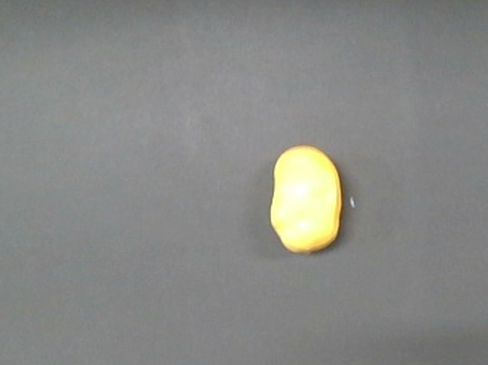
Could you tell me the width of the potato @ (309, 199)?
6.4 centimeters
